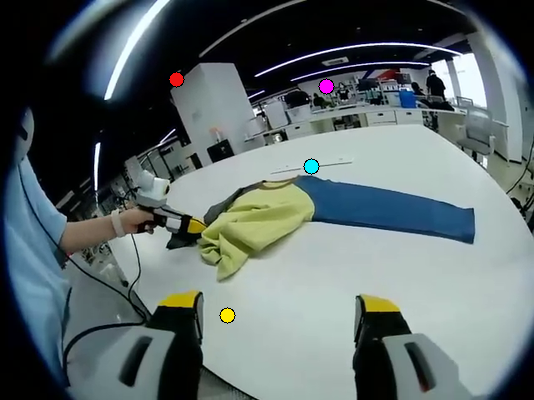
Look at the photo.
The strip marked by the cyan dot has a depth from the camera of 55.7 cm.
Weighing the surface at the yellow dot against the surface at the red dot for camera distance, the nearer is the surface at the yellow dot.
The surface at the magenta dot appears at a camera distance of 466.1 cm.
